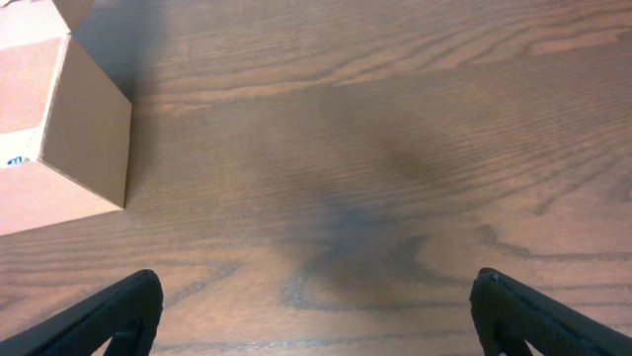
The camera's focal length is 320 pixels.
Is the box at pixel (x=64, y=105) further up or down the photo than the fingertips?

up

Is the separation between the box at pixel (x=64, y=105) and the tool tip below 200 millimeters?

nope

